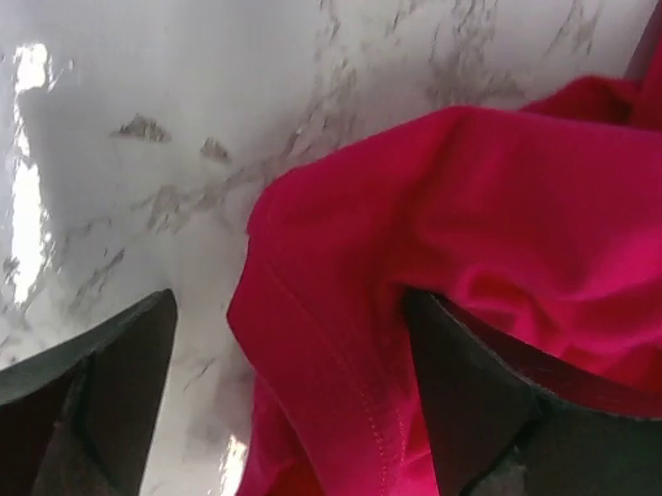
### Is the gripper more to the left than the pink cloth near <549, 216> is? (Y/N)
Y

